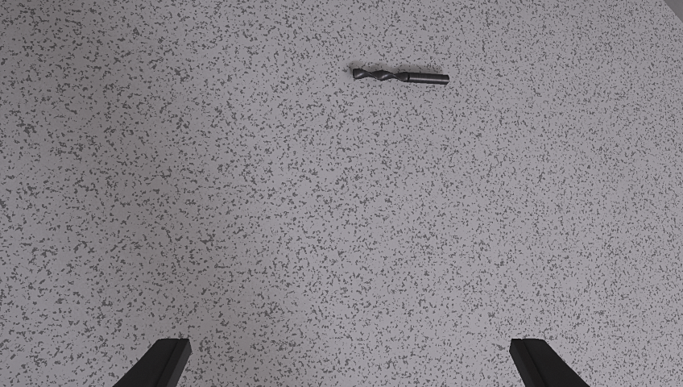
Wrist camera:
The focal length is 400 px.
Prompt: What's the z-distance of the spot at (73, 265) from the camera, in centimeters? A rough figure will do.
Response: ~21 centimeters

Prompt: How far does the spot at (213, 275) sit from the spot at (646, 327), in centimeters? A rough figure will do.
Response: ~33 centimeters

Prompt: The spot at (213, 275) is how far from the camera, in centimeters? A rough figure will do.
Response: ~23 centimeters

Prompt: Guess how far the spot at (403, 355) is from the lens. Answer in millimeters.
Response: ~254 millimeters

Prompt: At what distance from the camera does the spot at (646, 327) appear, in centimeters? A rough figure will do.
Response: ~31 centimeters

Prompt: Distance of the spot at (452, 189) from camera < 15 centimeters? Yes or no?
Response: No

